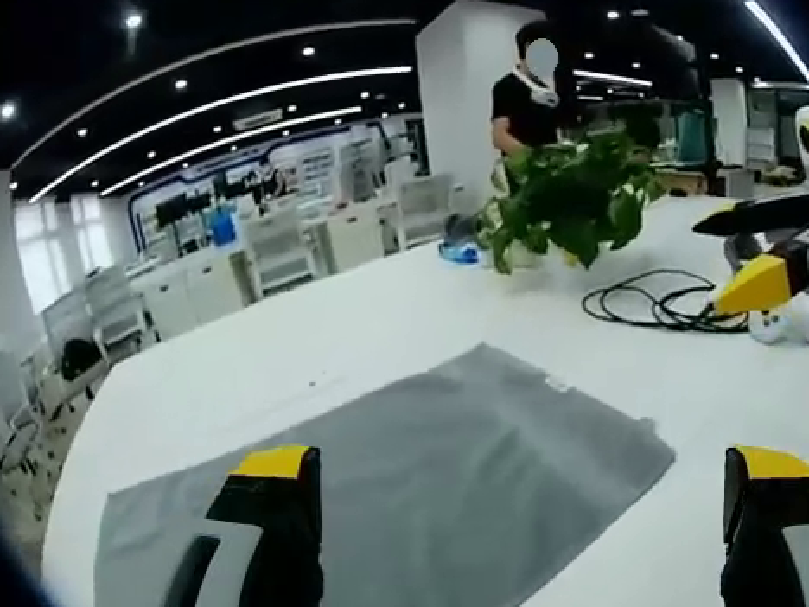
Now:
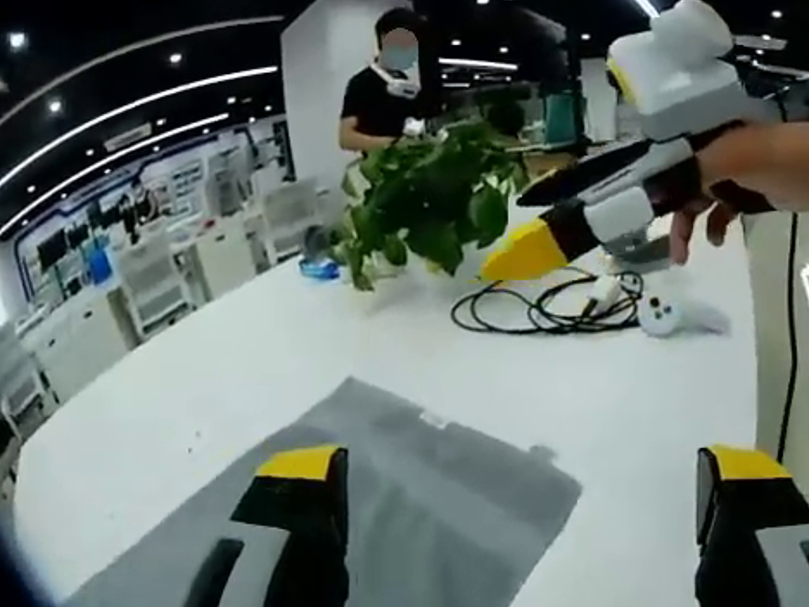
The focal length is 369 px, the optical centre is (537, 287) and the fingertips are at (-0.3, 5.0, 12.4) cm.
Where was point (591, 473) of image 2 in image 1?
[686, 446]
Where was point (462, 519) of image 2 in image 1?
[565, 466]
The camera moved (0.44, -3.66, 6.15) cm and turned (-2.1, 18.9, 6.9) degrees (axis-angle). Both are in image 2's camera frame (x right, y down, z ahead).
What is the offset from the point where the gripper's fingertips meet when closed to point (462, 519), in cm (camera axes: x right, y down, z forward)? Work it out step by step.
Same point in image 1: (565, 466)
Lens distortion: too large to triangulate
Depth ≈ 26.7 cm
Right of the camera ≈ -6.4 cm
Down from the camera ≈ 20.0 cm
From the fingertips = (right, down, depth) - fingertips = (-6.4, 20.0, 26.7) - (-0.3, 5.0, 12.4) = (-6.1, 15.0, 14.3) cm
Would the fingertips close on that exact spot? no
